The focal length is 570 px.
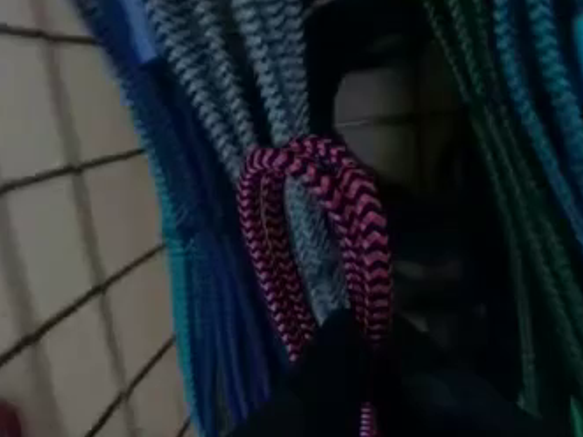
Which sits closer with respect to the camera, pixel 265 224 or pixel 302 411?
pixel 302 411

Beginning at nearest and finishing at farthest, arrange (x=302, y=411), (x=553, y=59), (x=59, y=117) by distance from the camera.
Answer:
(x=302, y=411)
(x=553, y=59)
(x=59, y=117)

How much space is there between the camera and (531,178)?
11.8 cm

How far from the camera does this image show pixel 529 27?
0.373 feet

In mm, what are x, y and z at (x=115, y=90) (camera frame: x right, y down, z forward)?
(-49, -35, 163)

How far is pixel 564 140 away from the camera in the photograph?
112 mm

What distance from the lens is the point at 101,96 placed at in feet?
0.535

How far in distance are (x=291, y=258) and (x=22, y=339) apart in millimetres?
104

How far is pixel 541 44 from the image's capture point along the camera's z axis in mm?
111

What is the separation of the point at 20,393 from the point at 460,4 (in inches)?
6.59

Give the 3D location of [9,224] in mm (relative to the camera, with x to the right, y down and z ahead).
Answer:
(-81, 2, 169)

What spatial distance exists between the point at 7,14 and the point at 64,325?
0.291 ft

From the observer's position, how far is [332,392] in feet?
0.233

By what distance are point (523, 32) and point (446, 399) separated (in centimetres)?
8.1

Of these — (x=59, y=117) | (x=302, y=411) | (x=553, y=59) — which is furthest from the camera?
(x=59, y=117)

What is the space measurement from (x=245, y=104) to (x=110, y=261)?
0.254ft

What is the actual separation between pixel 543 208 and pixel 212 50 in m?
0.076

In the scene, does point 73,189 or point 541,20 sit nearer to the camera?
point 541,20

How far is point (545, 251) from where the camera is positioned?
117mm

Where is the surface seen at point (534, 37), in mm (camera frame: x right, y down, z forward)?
(49, -36, 113)

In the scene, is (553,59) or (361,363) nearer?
(361,363)

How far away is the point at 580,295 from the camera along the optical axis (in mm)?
114

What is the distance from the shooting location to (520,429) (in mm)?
61
